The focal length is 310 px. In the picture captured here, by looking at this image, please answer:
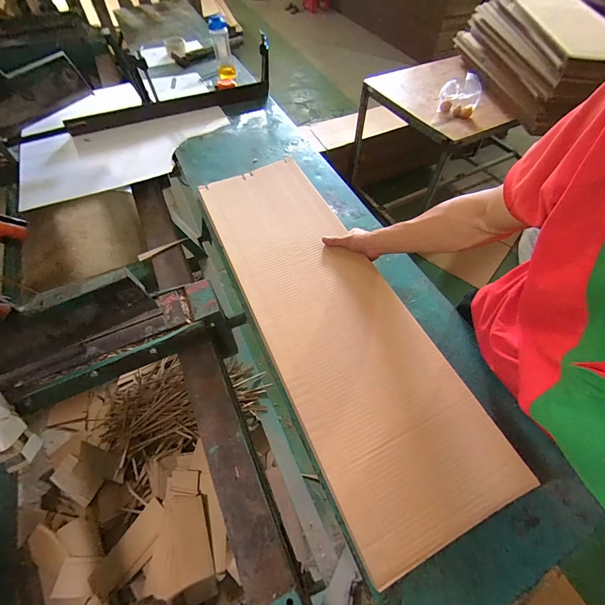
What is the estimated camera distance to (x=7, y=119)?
89.5cm

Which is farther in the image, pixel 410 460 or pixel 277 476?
pixel 277 476

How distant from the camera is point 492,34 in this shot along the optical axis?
4.644ft

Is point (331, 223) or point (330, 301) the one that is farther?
point (331, 223)

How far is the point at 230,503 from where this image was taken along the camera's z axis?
53.2 cm

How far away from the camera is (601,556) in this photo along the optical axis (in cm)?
42.1

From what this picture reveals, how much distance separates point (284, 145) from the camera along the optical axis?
98.5 centimetres

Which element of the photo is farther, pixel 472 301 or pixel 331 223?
pixel 331 223

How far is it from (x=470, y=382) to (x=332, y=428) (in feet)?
0.918

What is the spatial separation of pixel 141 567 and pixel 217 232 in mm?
1003

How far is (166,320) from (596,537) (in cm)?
79.2

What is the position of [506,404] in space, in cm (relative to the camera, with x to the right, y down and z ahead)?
(36.7, 18.3, 54.7)

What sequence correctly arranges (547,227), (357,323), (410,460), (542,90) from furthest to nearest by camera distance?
(542,90) → (357,323) → (410,460) → (547,227)

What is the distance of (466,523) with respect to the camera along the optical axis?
16.87 inches

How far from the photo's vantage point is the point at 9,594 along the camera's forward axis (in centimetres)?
93.2

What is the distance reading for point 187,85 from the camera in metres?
1.226

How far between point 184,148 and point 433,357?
0.934 metres

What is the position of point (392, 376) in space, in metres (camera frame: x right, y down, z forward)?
(0.160, 0.132, 0.549)

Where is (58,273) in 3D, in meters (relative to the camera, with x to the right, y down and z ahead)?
(-1.401, -0.168, 1.818)

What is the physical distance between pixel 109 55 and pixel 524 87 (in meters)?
1.852

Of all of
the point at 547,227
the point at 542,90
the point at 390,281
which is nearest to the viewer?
the point at 547,227

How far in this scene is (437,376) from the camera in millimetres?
543

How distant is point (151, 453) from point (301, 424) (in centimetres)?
74.9
